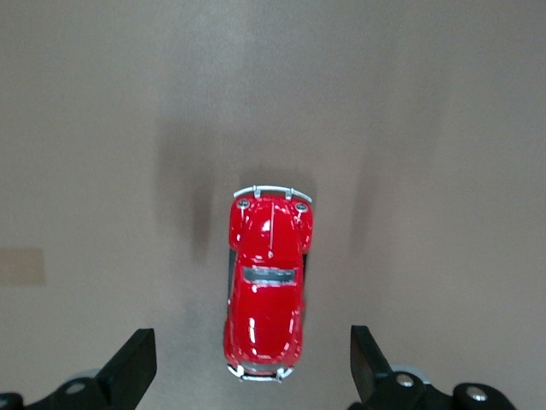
- Pick the nearer of the point at (x=317, y=351) and the point at (x=299, y=255). Answer in JSON.
- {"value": "point at (x=299, y=255)"}
- What distance is the toy located at (x=266, y=286) from the camera at (meters)? Answer in JSON.
- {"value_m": 0.160}
- Which is farther away in this picture, the point at (x=165, y=245) or the point at (x=245, y=207)? Answer in JSON.
- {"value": "point at (x=165, y=245)"}
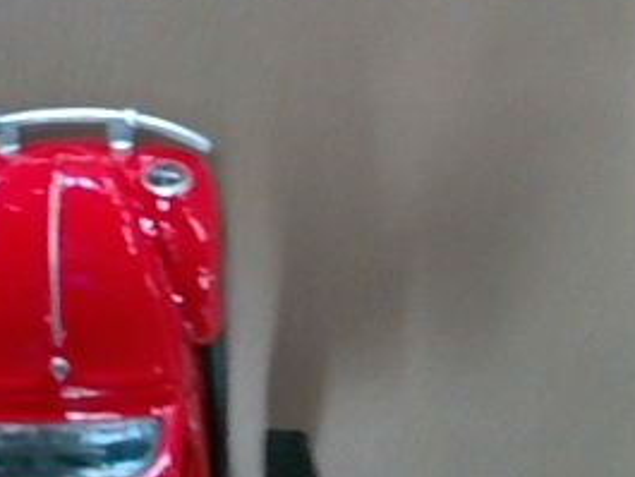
- Pick the nearer of the point at (x=1, y=312) and the point at (x=233, y=32). Answer in JSON.
- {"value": "point at (x=1, y=312)"}
- What distance is the beetle located at (x=63, y=382) from the camera at (meters)? Answer in JSON.
- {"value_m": 0.123}
- Which is farther away in this picture, the point at (x=403, y=204) or the point at (x=85, y=466)? Answer in JSON.
- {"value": "point at (x=403, y=204)"}
